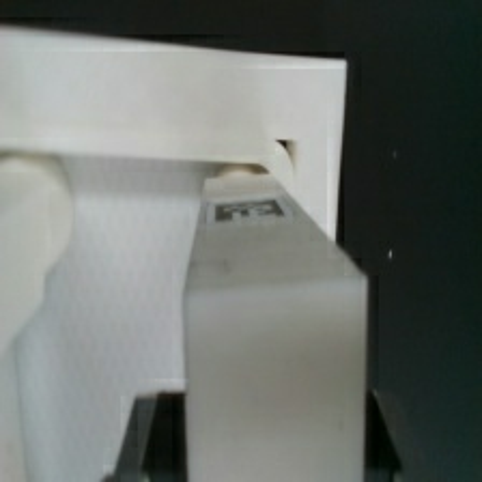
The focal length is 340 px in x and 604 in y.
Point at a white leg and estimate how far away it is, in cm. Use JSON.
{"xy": [263, 323], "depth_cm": 6.4}
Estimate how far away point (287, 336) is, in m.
0.07
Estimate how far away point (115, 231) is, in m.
0.18
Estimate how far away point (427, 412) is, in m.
0.21
